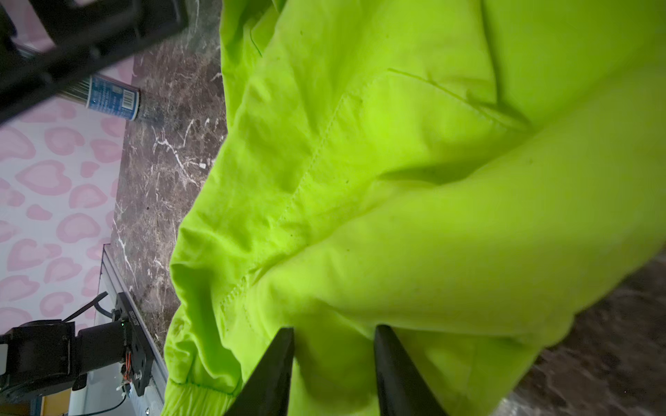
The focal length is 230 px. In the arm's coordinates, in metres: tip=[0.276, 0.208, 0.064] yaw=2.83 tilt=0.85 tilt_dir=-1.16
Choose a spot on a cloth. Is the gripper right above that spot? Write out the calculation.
Cloth: at (361, 198)
Going straight down, the gripper lands at: (332, 341)
Gap right in the image ≈ -0.003 m
Gap up in the image ≈ 0.060 m
Image right, in the arm's axes = (cos(yaw), sin(yaw)) = (cos(2.83), sin(2.83)) = (-0.952, 0.307)
Image up, in the arm's axes = (-sin(yaw), cos(yaw)) = (-0.307, -0.952)
Move = gap right × image right + gap up × image up = -0.003 × (-0.952, 0.307) + 0.060 × (-0.307, -0.952) = (-0.016, -0.058) m
New position = tip + move = (0.276, 0.208) + (-0.016, -0.058) = (0.260, 0.150) m
Distance to move = √((-0.016)² + (-0.058)²) = 0.060 m
Lined up (within 0.02 m)? 0.060 ≥ 0.02, so no
